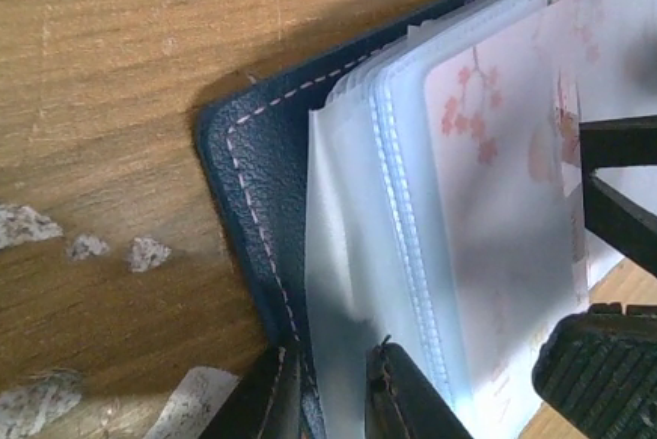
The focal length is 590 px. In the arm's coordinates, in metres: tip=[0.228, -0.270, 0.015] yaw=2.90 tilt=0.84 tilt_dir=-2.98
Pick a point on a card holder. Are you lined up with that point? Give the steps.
Card holder: at (250, 135)
Where the gripper would land if it went straight down: (330, 381)
Gap right in the picture: about -0.011 m
Gap up in the picture: about 0.041 m
Picture right, in the arm's axes = (cos(yaw), sin(yaw)) = (cos(2.90), sin(2.90)) = (-0.971, 0.239)
Picture up, in the arm's axes = (-sin(yaw), cos(yaw)) = (-0.239, -0.971)
Move = gap right * picture right + gap up * picture up = -0.011 * (-0.971, 0.239) + 0.041 * (-0.239, -0.971) = (0.001, -0.042) m
Target = tip + move = (0.228, -0.270) + (0.001, -0.042) = (0.229, -0.312) m
Distance to move = sqrt(0.001^2 + (-0.042)^2) = 0.042 m
Lined up (within 0.02 m)? 0.042 >= 0.02, so no
